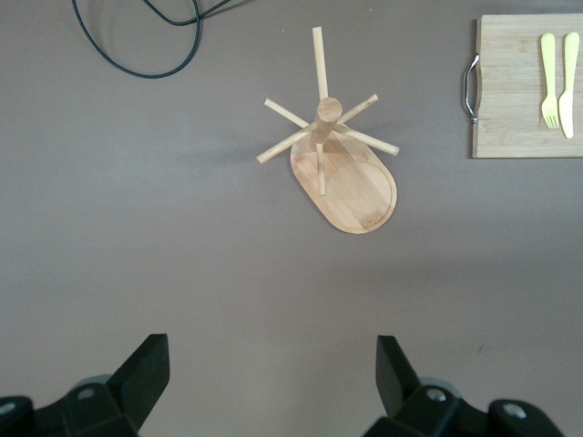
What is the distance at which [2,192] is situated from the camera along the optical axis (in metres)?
0.642

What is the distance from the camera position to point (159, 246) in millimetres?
650

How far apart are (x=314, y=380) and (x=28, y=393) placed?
1.815ft

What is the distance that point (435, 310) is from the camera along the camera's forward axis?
65.9 cm

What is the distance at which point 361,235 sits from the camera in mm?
647

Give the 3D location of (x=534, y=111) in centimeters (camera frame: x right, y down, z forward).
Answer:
(41.6, -19.2, 60.6)

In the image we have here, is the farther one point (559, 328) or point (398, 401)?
point (559, 328)

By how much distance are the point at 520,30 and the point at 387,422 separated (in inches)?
28.65

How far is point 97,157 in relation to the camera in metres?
0.636

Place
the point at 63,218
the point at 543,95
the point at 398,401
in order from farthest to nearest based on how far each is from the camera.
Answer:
1. the point at 63,218
2. the point at 543,95
3. the point at 398,401

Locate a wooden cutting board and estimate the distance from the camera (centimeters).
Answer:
[509,119], 60.9 centimeters

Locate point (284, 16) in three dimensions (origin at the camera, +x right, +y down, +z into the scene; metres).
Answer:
(-0.017, -0.359, 0.612)

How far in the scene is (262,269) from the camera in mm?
654

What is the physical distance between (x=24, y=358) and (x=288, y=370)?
0.507 metres

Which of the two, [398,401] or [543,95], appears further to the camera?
[543,95]

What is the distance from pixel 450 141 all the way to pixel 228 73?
414 millimetres

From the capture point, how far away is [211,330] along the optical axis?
665 mm

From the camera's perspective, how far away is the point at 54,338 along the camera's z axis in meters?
0.668

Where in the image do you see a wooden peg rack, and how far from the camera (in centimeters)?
[337, 164], 62.5 centimeters
